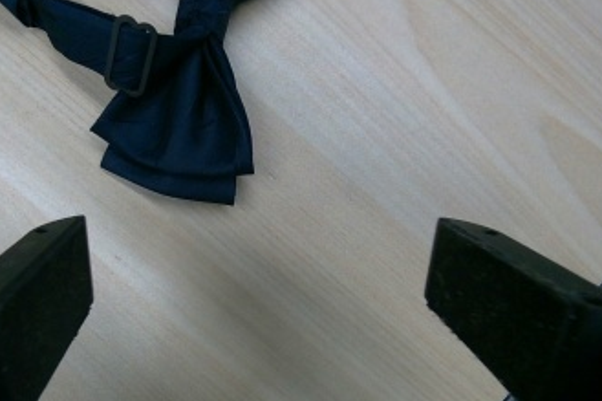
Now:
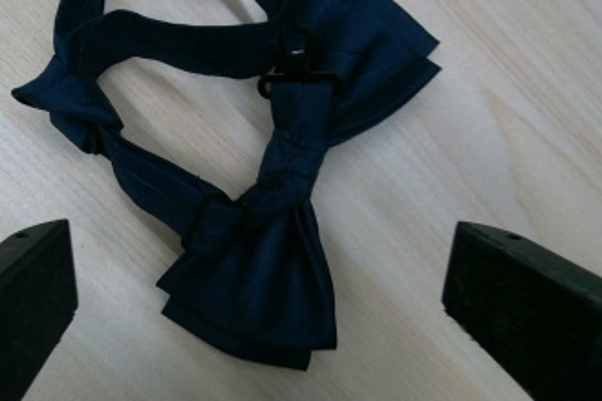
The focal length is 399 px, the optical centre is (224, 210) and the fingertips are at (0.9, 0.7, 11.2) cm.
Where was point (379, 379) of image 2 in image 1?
[308, 220]
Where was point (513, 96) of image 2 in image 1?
out of view
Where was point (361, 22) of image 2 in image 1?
out of view
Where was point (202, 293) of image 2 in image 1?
[132, 137]
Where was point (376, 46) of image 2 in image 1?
out of view
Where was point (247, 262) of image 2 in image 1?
[171, 106]
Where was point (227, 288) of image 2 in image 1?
[154, 130]
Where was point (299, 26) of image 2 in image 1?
out of view
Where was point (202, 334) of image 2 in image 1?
[138, 179]
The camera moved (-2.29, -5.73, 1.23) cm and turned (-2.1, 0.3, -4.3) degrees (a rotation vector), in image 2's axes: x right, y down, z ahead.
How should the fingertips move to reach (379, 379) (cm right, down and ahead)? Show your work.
In image 1: (308, 220)
Lens distortion: small
Corrected for the turn = (308, 220) rotated by (2.1, -0.3, 4.3) degrees = (305, 212)
Shift in y = 212 − 379 = -167 px
Pixels from centre = 212 − 210 = 2 px
Depth = (focal length × move down − pixels from centre × move ahead) / shift = (399 × (-5.73) − 2 × 1.23) / (-167) = (-2286.27 − 2.46) / (-167) = -2288.73 / (-167) = 13.7 cm
Right of the camera = (x − centre x) × depth / focal length = (379 − 224) × 13.7 / 399 = 5.3 cm
Down from the camera = (y − centre y) × depth / focal length = (379 − 210) × 13.7 / 399 = 5.8 cm
Offset = (right, down, depth) − fingertips = (5.3, 5.8, 13.7) − (0.9, 0.7, 11.2) = (4.4, 5.1, 2.5) cm
Would closing now pinch that exact spot? no
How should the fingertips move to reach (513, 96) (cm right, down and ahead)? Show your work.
In image 1: out of view, so can't triangulate
Depth ≈ 13.1 cm
Right of the camera = (x − centre x) × depth / focal length = (513 − 224) × 13.1 / 399 = 9.5 cm
Down from the camera = (y − centre y) × depth / focal length = (96 − 210) × 13.1 / 399 = -3.7 cm
Offset = (right, down, depth) − fingertips = (9.5, -3.7, 13.1) − (0.9, 0.7, 11.2) = (8.6, -4.4, 1.9) cm
Would closing now pinch that exact spot? no
